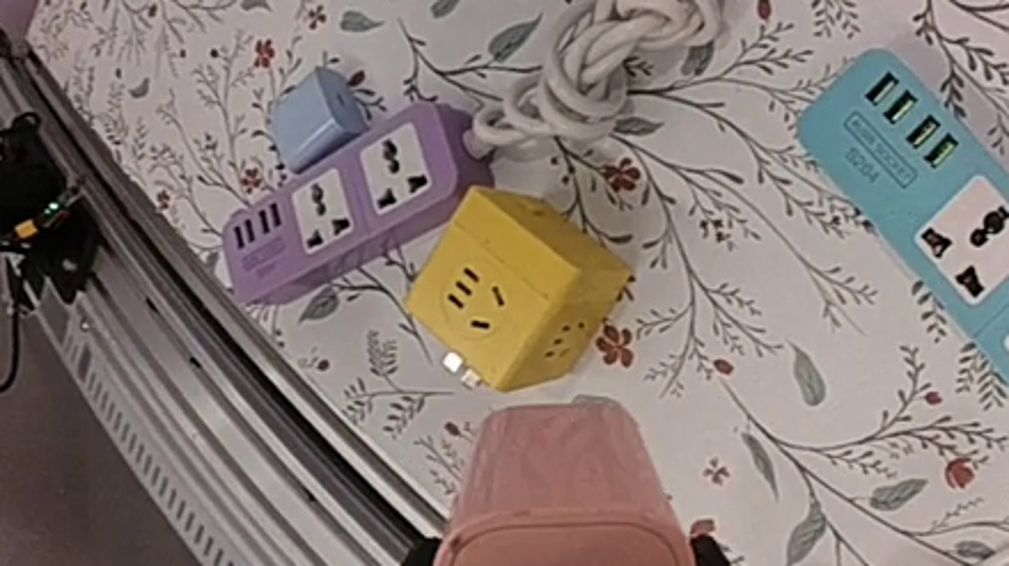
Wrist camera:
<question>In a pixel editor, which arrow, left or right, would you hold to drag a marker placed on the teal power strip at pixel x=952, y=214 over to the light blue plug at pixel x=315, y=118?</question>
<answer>left</answer>
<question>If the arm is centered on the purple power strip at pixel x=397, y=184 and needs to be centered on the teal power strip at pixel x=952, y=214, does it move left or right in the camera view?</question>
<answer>right</answer>
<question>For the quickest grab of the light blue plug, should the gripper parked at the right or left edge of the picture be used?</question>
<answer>left</answer>
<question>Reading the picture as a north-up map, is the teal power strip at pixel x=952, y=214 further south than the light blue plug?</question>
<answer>yes</answer>
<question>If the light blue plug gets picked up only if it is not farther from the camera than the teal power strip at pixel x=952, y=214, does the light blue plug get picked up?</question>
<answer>no</answer>
